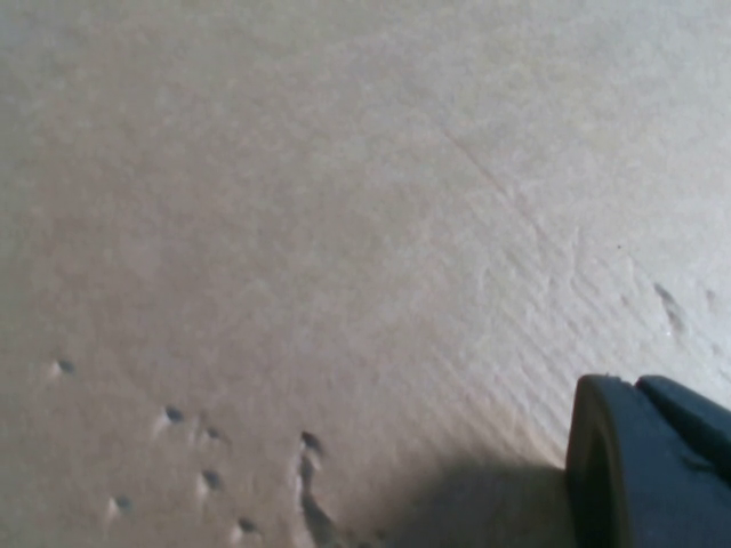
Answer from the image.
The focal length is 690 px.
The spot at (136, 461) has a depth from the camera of nine centimetres.
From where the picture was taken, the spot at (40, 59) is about twelve centimetres away.
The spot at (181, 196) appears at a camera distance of twelve centimetres.
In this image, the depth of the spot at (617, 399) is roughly eleven centimetres.
